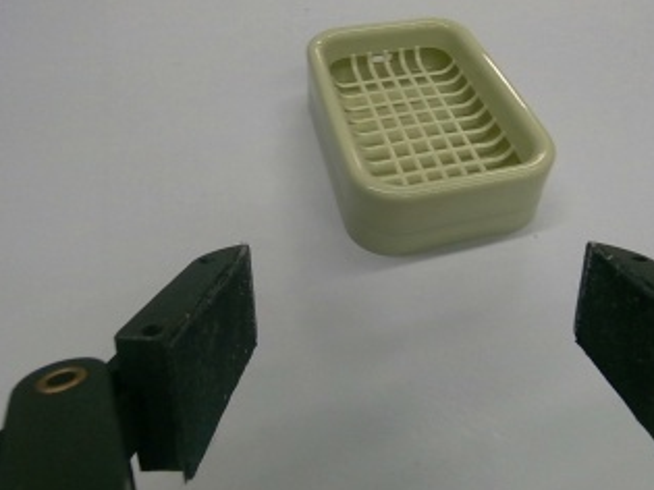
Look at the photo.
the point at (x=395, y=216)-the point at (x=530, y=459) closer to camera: the point at (x=530, y=459)
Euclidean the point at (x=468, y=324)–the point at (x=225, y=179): 127mm
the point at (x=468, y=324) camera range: 163mm
